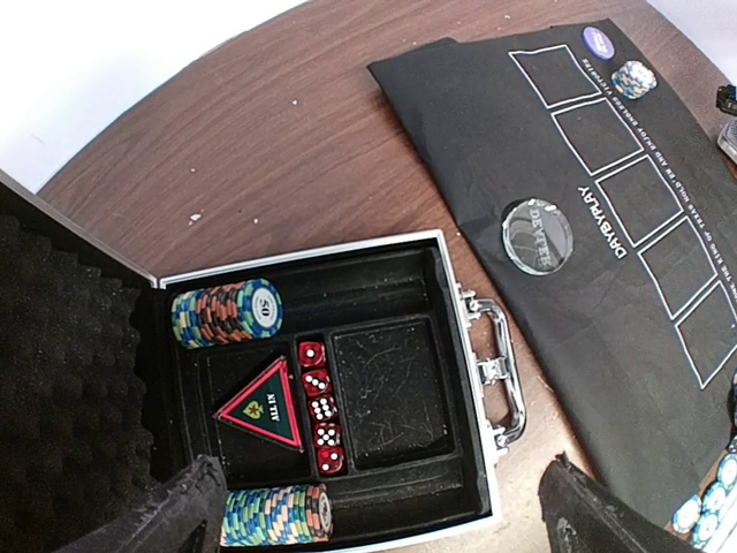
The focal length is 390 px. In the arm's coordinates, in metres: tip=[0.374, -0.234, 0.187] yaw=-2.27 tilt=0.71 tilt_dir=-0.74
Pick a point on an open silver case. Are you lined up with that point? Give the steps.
Open silver case: at (465, 375)
Spot straight below the gripper: (377, 430)
Offset right in the image ≈ 0.056 m
Offset up in the image ≈ 0.036 m
Image right, in the arm's axes = (cos(yaw), sin(yaw)) = (cos(-2.27), sin(-2.27)) = (-0.644, -0.765)
Image up, in the arm's axes = (-sin(yaw), cos(yaw)) = (0.765, -0.644)
Move = offset right × image right + offset up × image up = 0.056 × (-0.644, -0.765) + 0.036 × (0.765, -0.644) = (-0.009, -0.066) m
Target = tip + move = (0.374, -0.234) + (-0.009, -0.066) = (0.365, -0.300) m
Distance to move = √((-0.009)² + (-0.066)²) = 0.067 m
Lined up (within 0.02 m)? 0.067 ≥ 0.02, so no
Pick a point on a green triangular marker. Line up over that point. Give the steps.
Green triangular marker: at (265, 403)
Spot straight below the gripper: (377, 430)
Offset right in the image ≈ -0.077 m
Offset up in the image ≈ 0.016 m
Image right, in the arm's axes = (cos(yaw), sin(yaw)) = (cos(-2.27), sin(-2.27)) = (-0.644, -0.765)
Image up, in the arm's axes = (-sin(yaw), cos(yaw)) = (0.765, -0.644)
Move = offset right × image right + offset up × image up = -0.077 × (-0.644, -0.765) + 0.016 × (0.765, -0.644) = (0.062, 0.049) m
Target = tip + move = (0.374, -0.234) + (0.062, 0.049) = (0.436, -0.185) m
Distance to move = √(0.062² + 0.049²) = 0.079 m
Lined up already (within 0.02 m)? 0.079 ≥ 0.02, so no
